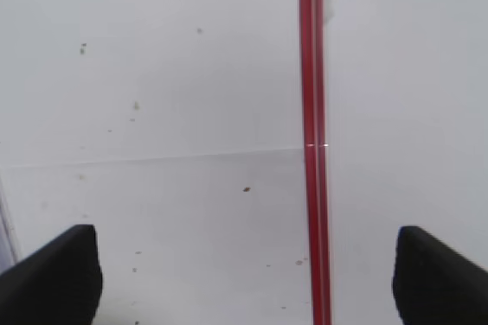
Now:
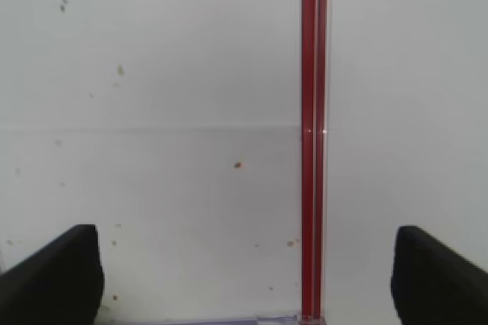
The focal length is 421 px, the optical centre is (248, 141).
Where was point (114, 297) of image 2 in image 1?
[136, 323]
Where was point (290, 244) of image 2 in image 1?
[299, 263]
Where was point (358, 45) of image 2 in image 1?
[352, 73]
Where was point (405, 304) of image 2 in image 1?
on the gripper
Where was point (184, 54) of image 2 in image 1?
[193, 89]
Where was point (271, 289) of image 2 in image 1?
[283, 307]
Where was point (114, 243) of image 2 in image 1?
[134, 270]
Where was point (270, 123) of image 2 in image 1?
[275, 148]
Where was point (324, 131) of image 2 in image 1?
[325, 154]
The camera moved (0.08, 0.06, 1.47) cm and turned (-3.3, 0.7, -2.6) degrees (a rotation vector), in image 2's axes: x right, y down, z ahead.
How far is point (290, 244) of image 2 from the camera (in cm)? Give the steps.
Match in image 1: (299, 263)
Lens distortion: small
Corrected for the turn = (299, 263) rotated by (3.3, -0.7, 2.6) degrees = (288, 239)
Disparity in y = 239 - 244 = -5 px, too small to triangulate
Depth by eye ≈ 21.7 cm
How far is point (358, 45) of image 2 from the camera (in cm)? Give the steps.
Match in image 1: (352, 73)
Lens distortion: small
Corrected for the turn = (352, 73) rotated by (3.3, -0.7, 2.6) degrees = (351, 53)
Disparity in y = 53 - 45 = 8 px, too small to triangulate
Depth by eye ≈ 18.4 cm
